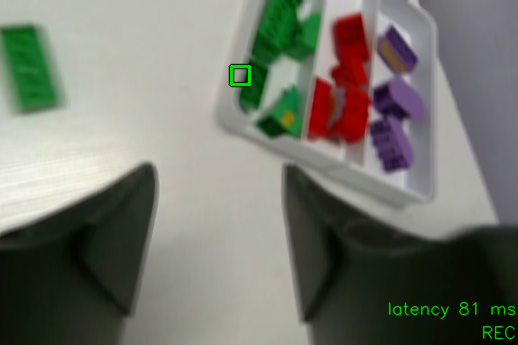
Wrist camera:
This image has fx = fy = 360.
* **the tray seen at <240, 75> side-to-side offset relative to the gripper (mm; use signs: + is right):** 12
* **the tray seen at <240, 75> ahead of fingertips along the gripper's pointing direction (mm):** 156
